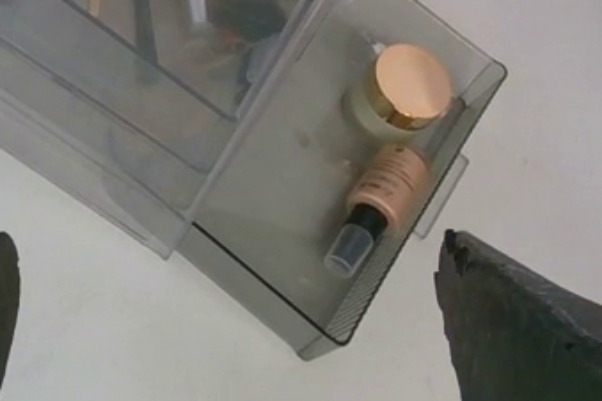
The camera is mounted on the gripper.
If this image were split down the middle into two tiles, which tile would lack the gold-lidded jar, right or left?
[1] left [2] right
Answer: 1
Would pulling the gold-lidded jar to the right bring it closer to the centre of the photo?
[1] no [2] yes
Answer: 1
